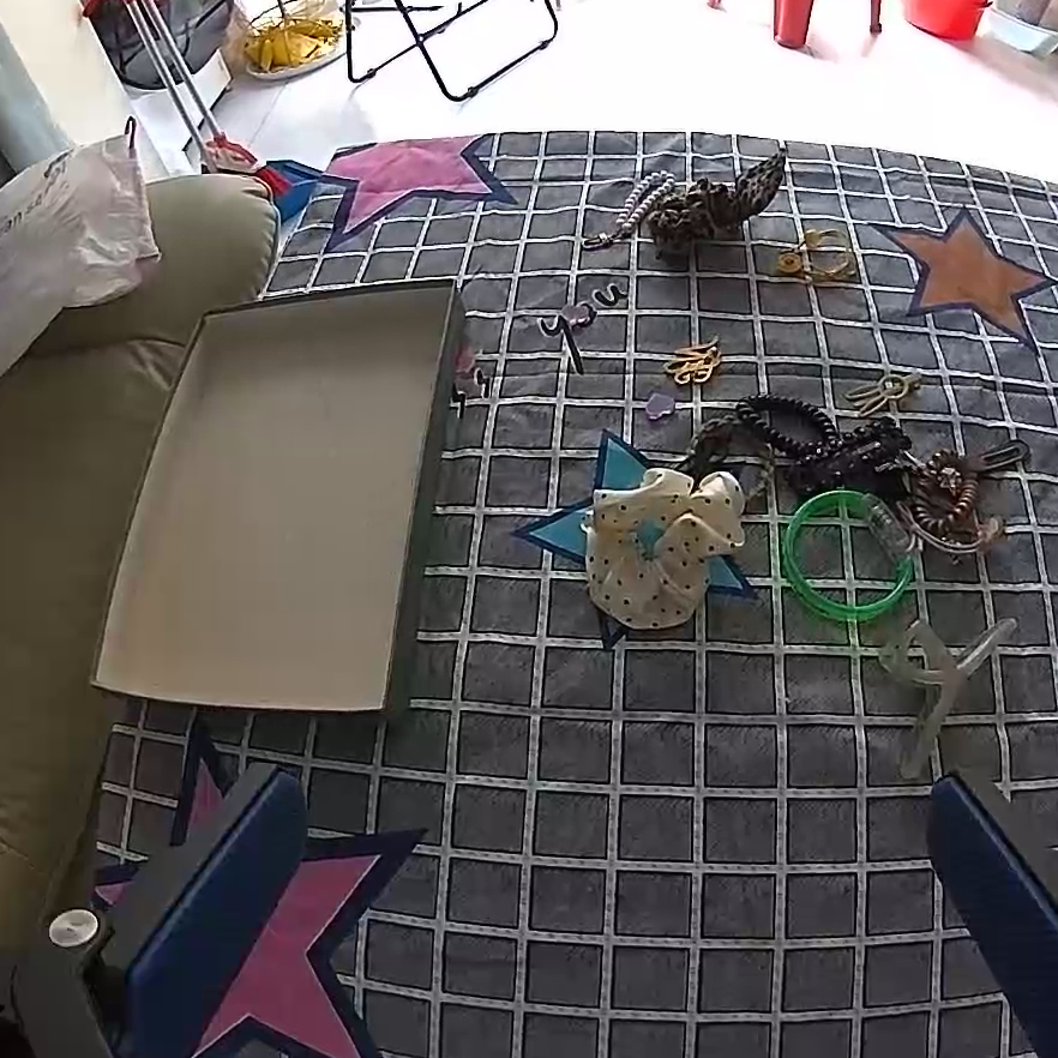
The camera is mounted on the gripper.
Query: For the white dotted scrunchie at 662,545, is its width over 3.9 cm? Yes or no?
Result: yes
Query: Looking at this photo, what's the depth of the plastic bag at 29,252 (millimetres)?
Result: 602 mm
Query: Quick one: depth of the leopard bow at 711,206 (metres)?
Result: 0.484 m
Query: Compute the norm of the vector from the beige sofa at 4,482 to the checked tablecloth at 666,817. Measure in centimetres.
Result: 74.4 cm
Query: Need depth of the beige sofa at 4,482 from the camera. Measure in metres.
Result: 0.589 m
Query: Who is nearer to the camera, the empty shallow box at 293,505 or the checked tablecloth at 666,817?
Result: the checked tablecloth
